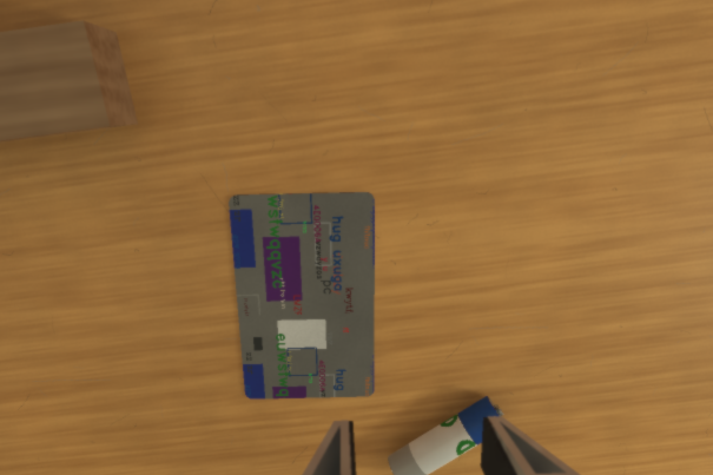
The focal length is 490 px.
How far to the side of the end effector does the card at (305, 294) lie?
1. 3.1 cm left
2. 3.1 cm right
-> 1. 3.1 cm left
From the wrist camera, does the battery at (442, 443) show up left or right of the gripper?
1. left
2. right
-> 2. right
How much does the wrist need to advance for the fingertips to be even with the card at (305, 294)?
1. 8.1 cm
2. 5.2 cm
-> 1. 8.1 cm
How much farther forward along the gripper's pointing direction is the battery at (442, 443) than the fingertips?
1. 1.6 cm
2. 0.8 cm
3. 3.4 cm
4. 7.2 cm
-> 4. 7.2 cm
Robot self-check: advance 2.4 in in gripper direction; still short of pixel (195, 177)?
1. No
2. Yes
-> 2. Yes
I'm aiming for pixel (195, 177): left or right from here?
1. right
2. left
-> 2. left
